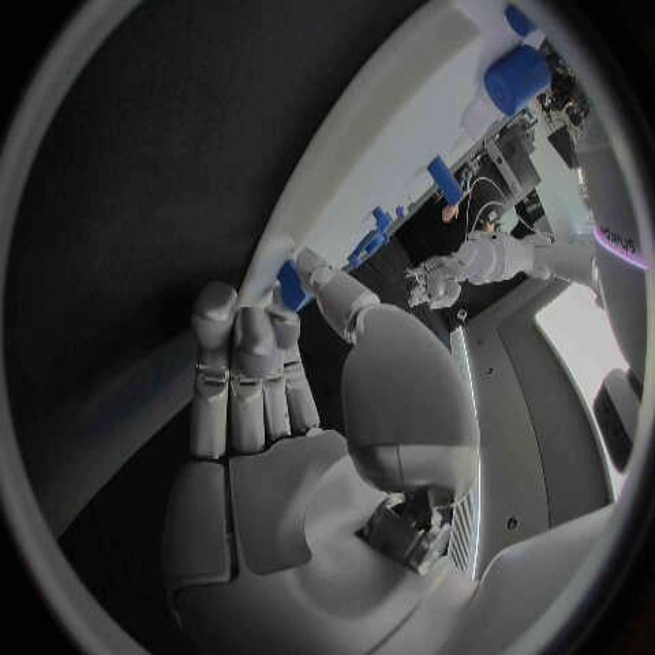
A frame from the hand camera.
camera range to the spot at column 362, row 247: 27.3 cm
camera range to the spot at column 438, row 280: 38.8 cm
camera range to the spot at column 294, row 195: 7.0 cm
camera range to the spot at column 253, row 148: 4.5 cm
camera range to the spot at column 244, row 281: 10.6 cm
